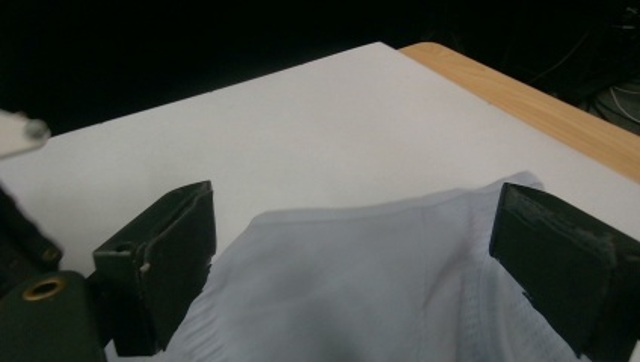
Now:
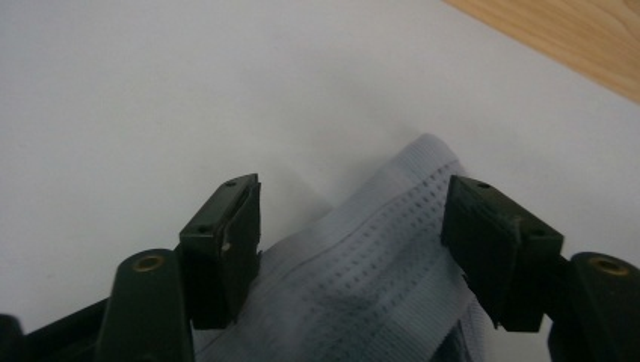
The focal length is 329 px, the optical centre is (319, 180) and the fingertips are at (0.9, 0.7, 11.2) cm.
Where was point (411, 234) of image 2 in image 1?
[518, 202]
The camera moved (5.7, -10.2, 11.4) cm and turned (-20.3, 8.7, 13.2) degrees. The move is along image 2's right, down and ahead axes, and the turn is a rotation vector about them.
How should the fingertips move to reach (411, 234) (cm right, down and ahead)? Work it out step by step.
In image 1: (518, 202)
Lens distortion: small
With the camera's turn undone = (518, 202) rotated by (20.3, -8.7, -13.2) degrees = (451, 46)
Parallax in y = 46 - 234 = -188 px
Pixels from centre = 46 - 180 = -134 px
Depth = (focal length * move down - pixels from centre * move ahead) / parallax = (329 * (-10.2) - (-134) * 11.4) / (-188) = (-3355.8 - (-1527.6)) / (-188) = -1828.2 / (-188) = 9.7 cm
Right of the camera = (x - centre x) * depth / focal length = (411 - 319) * 9.7 / 329 = 2.7 cm
Down from the camera = (y - centre y) * depth / focal length = (234 - 180) * 9.7 / 329 = 1.6 cm
Offset = (right, down, depth) - fingertips = (2.7, 1.6, 9.7) - (0.9, 0.7, 11.2) = (1.8, 0.9, -1.5) cm
Would closing now pinch that exact spot? yes
